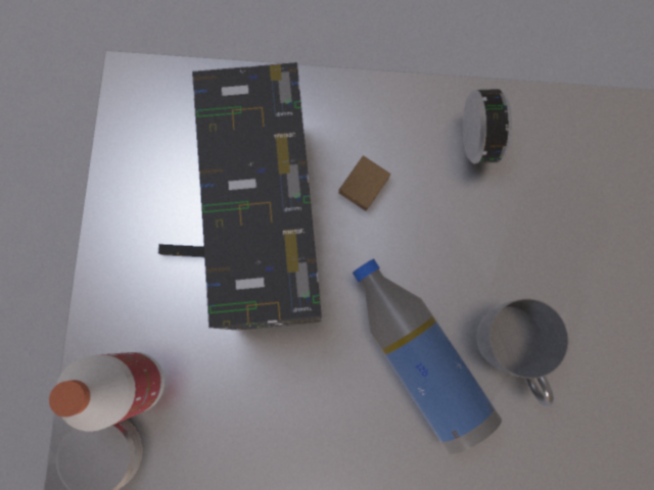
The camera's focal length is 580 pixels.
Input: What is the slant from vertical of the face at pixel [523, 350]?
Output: 90 degrees
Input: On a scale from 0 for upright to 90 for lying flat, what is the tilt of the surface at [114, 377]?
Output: 31 degrees
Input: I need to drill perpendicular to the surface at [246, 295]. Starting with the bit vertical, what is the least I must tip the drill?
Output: 0 degrees
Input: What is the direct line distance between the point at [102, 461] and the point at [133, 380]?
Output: 5.1 in
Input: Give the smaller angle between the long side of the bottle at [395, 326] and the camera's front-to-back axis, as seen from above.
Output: 37 degrees
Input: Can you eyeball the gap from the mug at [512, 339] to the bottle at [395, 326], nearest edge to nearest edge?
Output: 1.0 in
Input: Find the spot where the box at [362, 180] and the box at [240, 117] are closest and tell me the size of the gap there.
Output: 1.4 in
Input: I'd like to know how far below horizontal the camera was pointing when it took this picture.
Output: 81 degrees
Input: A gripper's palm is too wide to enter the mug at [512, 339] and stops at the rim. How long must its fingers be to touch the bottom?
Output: 2.6 in
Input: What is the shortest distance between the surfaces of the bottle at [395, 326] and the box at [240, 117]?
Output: 1.6 in
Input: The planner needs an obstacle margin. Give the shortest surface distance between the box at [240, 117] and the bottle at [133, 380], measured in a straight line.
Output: 3.8 in
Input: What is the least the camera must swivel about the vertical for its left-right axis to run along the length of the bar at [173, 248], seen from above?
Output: 3 degrees
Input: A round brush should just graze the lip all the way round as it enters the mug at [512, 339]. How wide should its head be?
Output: 3.2 in
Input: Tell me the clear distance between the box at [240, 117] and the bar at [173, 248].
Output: 0.7 in
